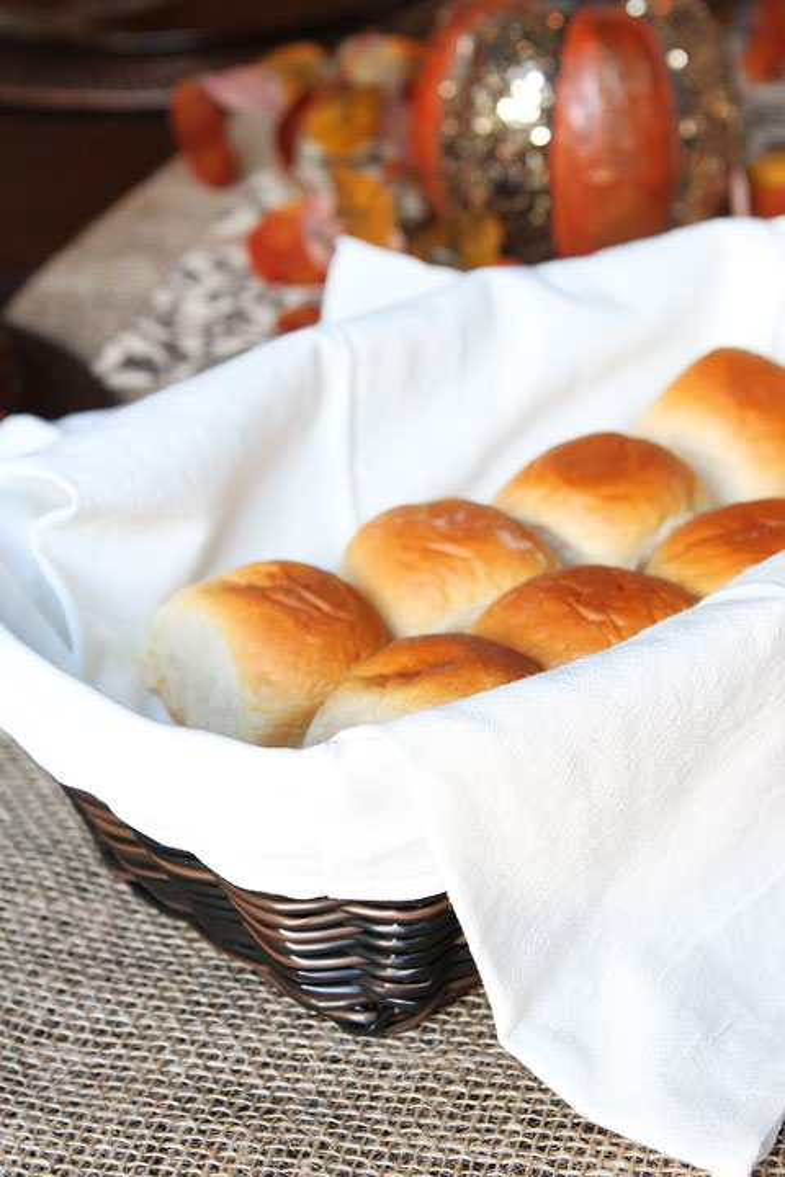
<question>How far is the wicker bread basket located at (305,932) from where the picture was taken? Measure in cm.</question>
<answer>It's 52.2 centimeters away.</answer>
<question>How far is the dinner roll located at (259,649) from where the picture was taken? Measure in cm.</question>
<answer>It's 58.8 centimeters away.</answer>
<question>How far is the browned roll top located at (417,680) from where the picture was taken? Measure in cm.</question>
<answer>It's 55.5 centimeters away.</answer>
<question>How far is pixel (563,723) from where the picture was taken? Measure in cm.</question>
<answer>It's 48.6 centimeters away.</answer>
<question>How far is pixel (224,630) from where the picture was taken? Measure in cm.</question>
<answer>It's 59.1 centimeters away.</answer>
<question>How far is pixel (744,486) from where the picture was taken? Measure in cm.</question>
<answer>It's 66.9 centimeters away.</answer>
